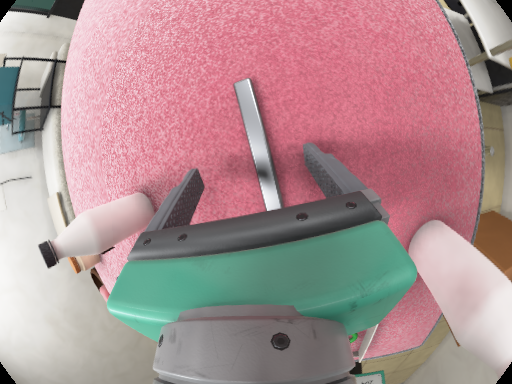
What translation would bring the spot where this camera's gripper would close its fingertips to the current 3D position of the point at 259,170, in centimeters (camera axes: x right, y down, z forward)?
(0.8, 0.4, 1.0)

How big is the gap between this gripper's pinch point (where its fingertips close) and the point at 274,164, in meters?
0.025

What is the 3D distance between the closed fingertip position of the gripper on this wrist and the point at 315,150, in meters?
0.066

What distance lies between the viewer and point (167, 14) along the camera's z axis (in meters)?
0.178

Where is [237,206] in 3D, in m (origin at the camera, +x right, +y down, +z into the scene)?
(-0.022, 0.017, 0.221)

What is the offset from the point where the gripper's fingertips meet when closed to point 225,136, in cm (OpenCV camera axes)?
(-3.0, -3.7, 2.0)

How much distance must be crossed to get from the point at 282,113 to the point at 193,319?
0.188 meters

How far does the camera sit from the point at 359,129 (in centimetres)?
16.1

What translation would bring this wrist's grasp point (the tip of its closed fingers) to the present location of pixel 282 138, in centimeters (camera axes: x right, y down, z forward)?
(3.2, -3.0, 0.3)

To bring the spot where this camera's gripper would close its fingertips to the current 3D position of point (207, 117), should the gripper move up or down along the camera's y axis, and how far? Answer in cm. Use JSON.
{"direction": "up", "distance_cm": 6.3}

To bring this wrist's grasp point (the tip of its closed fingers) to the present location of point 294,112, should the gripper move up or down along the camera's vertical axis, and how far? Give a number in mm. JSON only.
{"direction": "up", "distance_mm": 56}

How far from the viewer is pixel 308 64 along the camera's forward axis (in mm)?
158

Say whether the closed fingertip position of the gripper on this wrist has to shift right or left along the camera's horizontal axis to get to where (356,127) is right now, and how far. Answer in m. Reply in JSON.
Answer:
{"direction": "right", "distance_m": 0.107}

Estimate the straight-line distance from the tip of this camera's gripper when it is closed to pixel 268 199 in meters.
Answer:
0.042

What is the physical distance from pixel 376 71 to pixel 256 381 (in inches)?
9.35

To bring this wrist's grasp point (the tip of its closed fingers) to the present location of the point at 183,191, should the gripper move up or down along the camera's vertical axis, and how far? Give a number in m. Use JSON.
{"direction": "down", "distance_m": 0.026}

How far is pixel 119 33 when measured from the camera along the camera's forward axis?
0.690 ft

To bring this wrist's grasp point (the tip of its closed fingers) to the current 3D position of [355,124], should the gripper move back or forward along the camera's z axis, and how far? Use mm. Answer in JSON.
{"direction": "back", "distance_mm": 23}

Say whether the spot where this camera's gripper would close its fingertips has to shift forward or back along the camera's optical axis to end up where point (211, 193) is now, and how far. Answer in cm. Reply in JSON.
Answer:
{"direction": "forward", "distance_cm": 4.3}

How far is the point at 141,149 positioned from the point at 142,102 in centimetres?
7.5
